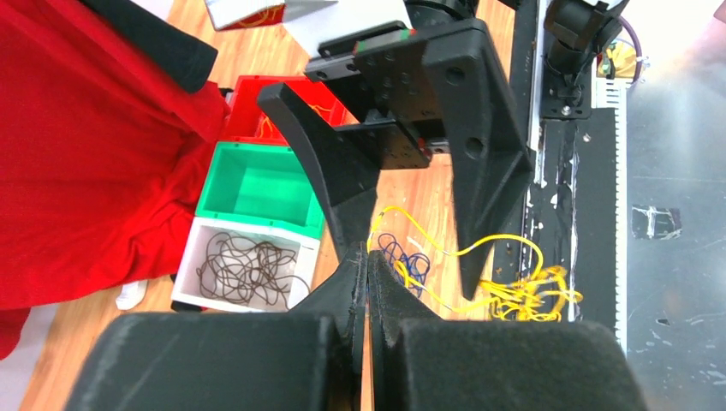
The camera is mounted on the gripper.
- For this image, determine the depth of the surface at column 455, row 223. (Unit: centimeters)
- 17.5 cm.
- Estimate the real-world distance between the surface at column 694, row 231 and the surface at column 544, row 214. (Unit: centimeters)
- 18.3 cm.
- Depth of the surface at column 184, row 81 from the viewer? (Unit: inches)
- 15.9 in.
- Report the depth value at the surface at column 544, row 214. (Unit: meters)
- 0.523 m.
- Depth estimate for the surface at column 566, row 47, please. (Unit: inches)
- 20.1 in.
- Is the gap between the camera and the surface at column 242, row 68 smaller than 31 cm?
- No.
